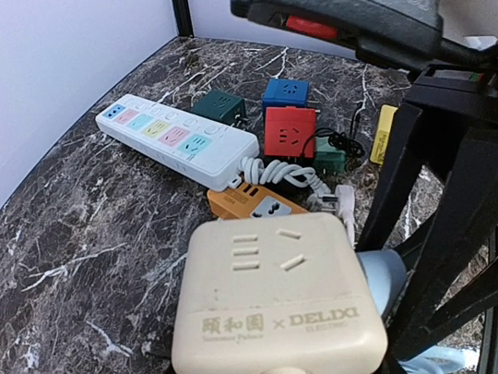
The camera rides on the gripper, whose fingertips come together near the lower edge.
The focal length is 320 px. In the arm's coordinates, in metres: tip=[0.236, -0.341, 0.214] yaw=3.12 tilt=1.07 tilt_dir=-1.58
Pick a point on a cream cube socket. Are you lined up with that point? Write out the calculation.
Cream cube socket: pixel (280, 334)
Spot straight below the gripper: (287, 369)
Error right in the image ~ -0.001 m
Error up in the image ~ 0.004 m
Image right, in the arm's axes = (cos(yaw), sin(yaw)) = (cos(3.12), sin(3.12)) = (-1.000, 0.022)
Image up, in the arm's axes = (-sin(yaw), cos(yaw)) = (-0.022, -1.000)
Move = error right * image right + error up * image up = -0.001 * (-1.000, 0.022) + 0.004 * (-0.022, -1.000) = (0.001, -0.004) m
Target = tip + move = (0.236, -0.341) + (0.001, -0.004) = (0.237, -0.345) m
Length of the move = sqrt(0.001**2 + (-0.004)**2) = 0.004 m
Lined up (within 0.02 m)? 0.004 < 0.02, so yes
